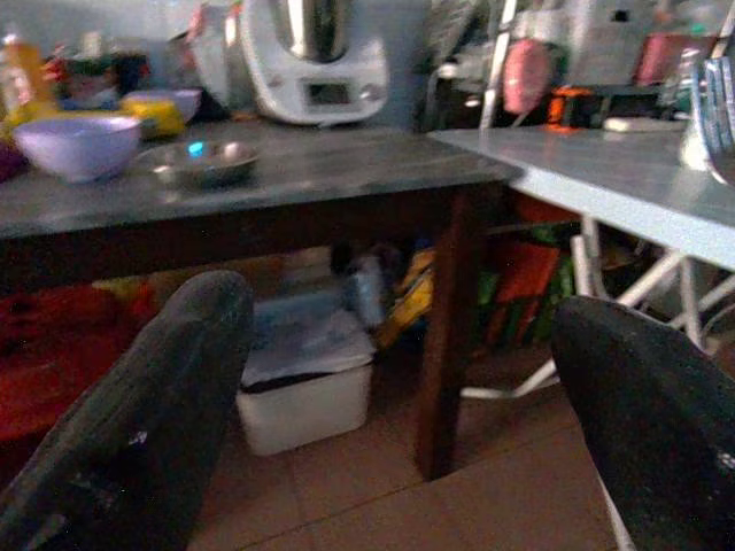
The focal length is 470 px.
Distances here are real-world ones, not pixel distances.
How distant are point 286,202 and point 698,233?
462 mm

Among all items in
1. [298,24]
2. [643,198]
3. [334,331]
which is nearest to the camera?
[643,198]

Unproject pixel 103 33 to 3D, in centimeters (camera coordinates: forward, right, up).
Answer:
(95.9, -55.3, 49.9)

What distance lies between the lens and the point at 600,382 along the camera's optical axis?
82 millimetres

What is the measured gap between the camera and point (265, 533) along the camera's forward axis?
90.9 cm

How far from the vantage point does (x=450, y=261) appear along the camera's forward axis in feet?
2.479

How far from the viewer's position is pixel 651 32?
1099mm

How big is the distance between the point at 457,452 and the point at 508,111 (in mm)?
780

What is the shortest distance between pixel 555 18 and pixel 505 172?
0.560m

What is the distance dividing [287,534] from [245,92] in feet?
3.138

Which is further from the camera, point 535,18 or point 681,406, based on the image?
point 535,18

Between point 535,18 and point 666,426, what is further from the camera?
point 535,18

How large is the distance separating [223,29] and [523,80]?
66.3 centimetres

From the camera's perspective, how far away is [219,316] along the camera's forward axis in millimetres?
83

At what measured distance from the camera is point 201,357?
72 millimetres

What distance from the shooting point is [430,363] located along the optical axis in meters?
0.885

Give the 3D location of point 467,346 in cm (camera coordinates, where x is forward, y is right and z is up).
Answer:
(85.8, 17.7, -13.1)

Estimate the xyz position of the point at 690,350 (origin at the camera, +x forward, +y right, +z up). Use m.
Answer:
(0.072, 0.049, -0.012)

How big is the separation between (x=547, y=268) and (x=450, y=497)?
2.001 feet

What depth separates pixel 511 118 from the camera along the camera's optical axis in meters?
1.041

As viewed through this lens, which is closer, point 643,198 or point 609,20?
point 643,198

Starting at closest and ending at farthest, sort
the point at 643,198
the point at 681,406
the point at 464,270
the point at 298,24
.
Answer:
the point at 681,406 < the point at 643,198 < the point at 464,270 < the point at 298,24

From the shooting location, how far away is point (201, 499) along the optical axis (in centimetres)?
7.5
